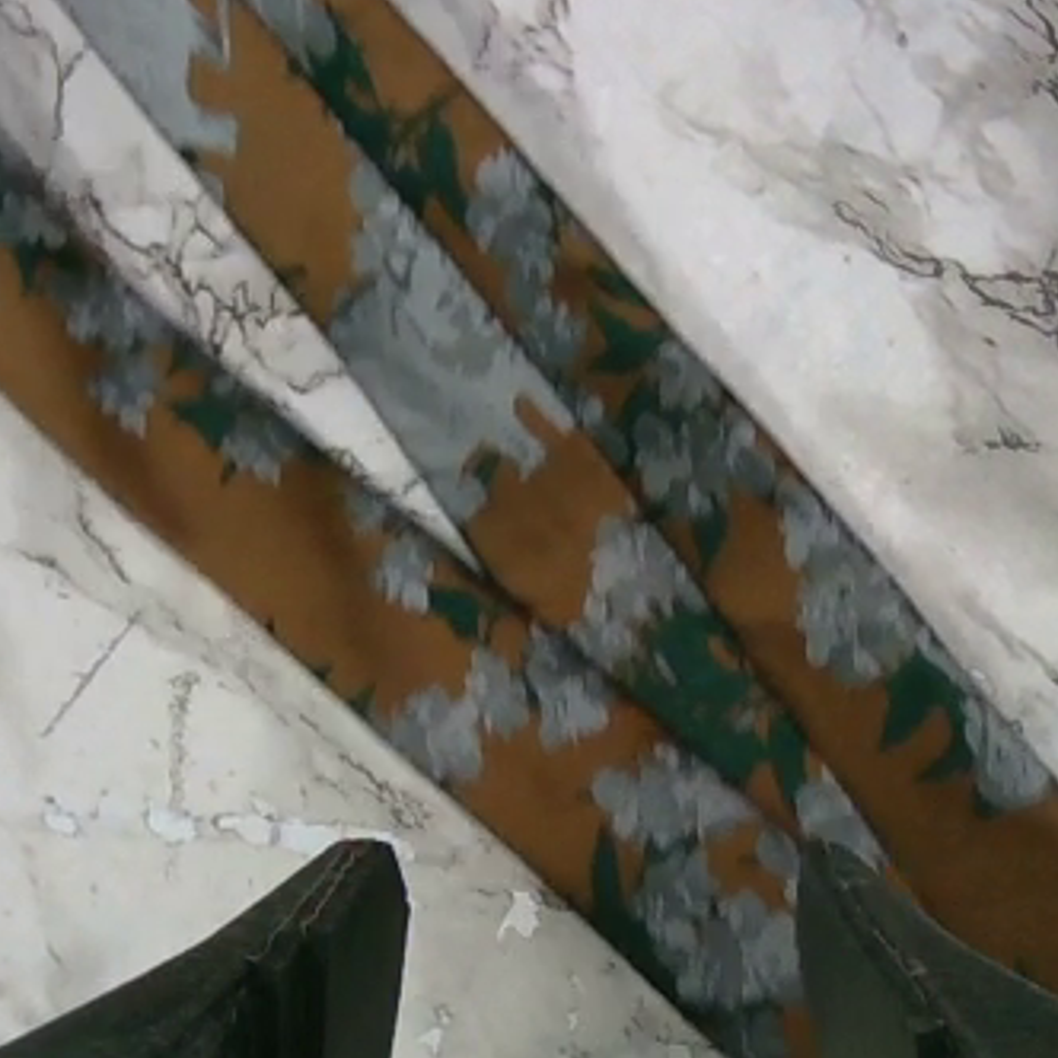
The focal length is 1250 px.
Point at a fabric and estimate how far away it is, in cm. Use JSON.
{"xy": [670, 683], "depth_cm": 20.7}
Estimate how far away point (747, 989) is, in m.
0.203
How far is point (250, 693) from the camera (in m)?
0.228
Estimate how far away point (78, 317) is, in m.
0.239
